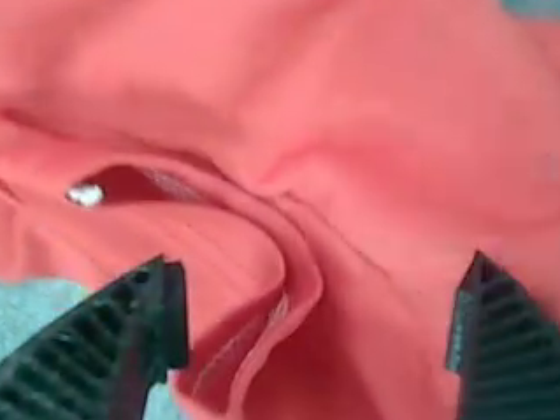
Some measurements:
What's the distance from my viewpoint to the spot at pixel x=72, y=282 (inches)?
8.8 in
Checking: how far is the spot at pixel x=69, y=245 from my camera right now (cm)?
20.2 cm
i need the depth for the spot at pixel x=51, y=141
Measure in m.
0.182 m
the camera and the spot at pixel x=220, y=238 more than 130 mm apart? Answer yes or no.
yes
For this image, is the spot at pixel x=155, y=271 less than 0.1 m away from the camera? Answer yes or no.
no
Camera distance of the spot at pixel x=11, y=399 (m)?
0.098 m
